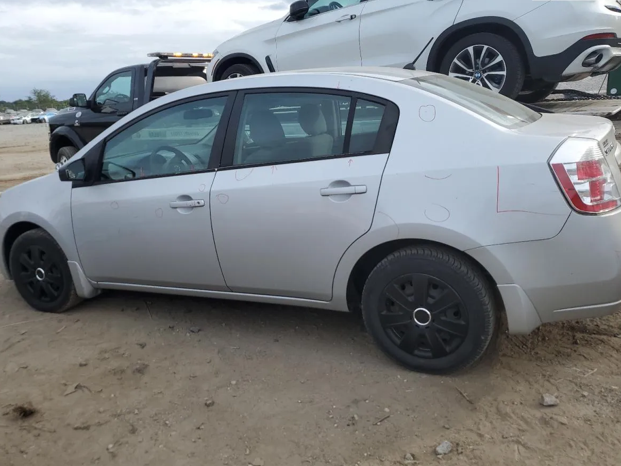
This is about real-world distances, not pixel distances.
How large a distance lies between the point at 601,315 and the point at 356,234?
49.1 inches

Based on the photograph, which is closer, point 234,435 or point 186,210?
point 234,435

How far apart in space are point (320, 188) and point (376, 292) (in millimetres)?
626

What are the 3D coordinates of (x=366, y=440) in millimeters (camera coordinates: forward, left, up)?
(2700, -254, -949)

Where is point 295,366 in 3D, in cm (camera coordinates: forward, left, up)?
(343, 8, -78)

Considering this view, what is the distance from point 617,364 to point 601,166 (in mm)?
1126

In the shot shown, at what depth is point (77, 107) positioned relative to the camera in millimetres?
9390

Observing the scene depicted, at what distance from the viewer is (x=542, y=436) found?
2.61 m

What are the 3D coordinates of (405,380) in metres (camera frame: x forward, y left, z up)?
(3.14, -0.51, -0.79)

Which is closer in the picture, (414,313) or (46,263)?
(414,313)

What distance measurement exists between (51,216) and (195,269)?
1.29m

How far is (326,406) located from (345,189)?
1119mm

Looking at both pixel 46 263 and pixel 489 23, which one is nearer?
pixel 46 263

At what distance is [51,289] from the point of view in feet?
14.5

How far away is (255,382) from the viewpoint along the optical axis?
329 centimetres

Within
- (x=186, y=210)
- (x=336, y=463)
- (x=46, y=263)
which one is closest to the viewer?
(x=336, y=463)

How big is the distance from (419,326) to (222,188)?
4.54 ft

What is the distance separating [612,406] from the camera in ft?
9.07

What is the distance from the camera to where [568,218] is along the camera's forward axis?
2633 mm

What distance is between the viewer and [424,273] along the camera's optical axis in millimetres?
2945

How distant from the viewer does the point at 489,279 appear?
9.67 ft

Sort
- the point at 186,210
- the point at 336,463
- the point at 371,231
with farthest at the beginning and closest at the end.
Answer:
the point at 186,210 > the point at 371,231 > the point at 336,463

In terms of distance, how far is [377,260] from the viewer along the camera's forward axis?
3.21 metres
